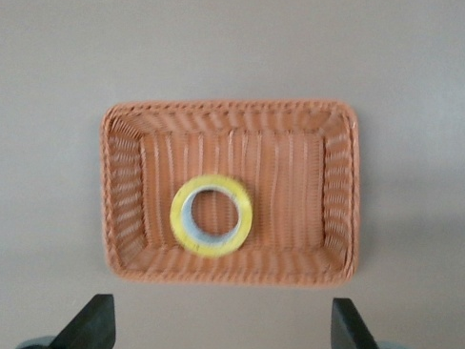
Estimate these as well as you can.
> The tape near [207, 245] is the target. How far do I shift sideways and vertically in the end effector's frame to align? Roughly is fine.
left 4 centimeters, then down 6 centimeters
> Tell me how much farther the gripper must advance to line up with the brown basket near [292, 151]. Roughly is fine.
38 centimeters
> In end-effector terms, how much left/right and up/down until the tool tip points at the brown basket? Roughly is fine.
right 7 centimeters, then up 7 centimeters
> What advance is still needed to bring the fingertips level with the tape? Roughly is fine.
34 centimeters
